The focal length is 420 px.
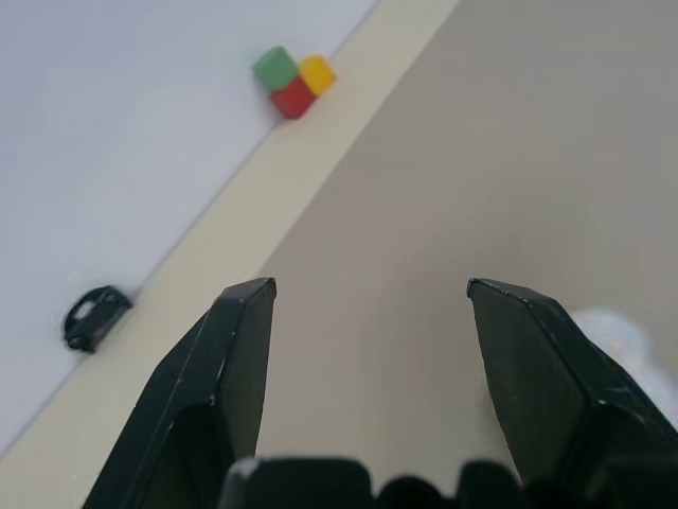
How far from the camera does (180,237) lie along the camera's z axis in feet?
1.78

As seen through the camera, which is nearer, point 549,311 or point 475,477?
point 475,477

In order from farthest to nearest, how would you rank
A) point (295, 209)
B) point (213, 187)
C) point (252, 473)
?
1. point (213, 187)
2. point (295, 209)
3. point (252, 473)

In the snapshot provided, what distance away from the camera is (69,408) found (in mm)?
458

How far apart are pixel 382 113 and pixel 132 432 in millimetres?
443

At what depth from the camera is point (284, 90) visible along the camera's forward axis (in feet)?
1.77

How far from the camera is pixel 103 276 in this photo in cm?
49.8

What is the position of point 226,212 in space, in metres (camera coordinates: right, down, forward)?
(-0.143, -0.057, 0.533)

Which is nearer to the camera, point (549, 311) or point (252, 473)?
point (252, 473)

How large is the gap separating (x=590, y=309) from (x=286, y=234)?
28.2 cm

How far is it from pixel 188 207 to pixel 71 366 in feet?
0.77

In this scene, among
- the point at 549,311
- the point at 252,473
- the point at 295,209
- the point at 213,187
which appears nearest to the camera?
the point at 252,473

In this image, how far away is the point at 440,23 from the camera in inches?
20.18

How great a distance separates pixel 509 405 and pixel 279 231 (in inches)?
14.32

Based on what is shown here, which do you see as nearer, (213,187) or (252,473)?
(252,473)

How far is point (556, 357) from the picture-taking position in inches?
2.59

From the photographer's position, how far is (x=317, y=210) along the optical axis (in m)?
0.41

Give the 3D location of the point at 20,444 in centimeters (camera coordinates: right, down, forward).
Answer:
(-36.2, 21.4, 47.1)

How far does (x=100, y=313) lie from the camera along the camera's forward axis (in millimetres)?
471

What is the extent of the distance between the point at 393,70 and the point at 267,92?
16.7 centimetres

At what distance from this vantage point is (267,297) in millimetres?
98

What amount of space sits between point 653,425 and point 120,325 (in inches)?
21.89

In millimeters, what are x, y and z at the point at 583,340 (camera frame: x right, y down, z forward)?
(41, 14, 69)
